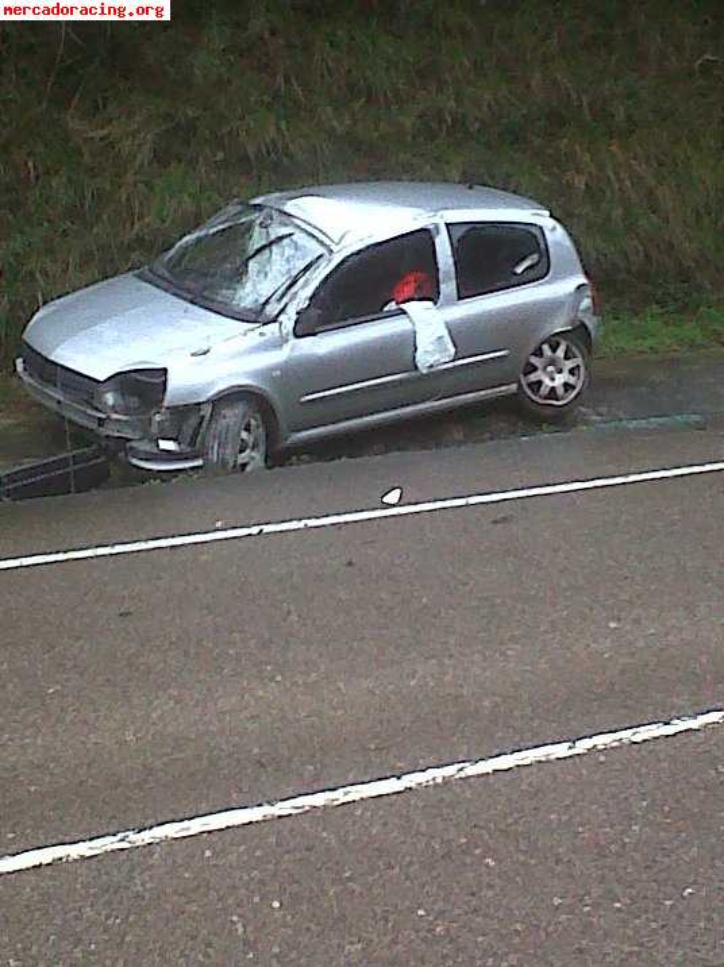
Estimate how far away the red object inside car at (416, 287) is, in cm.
989.8
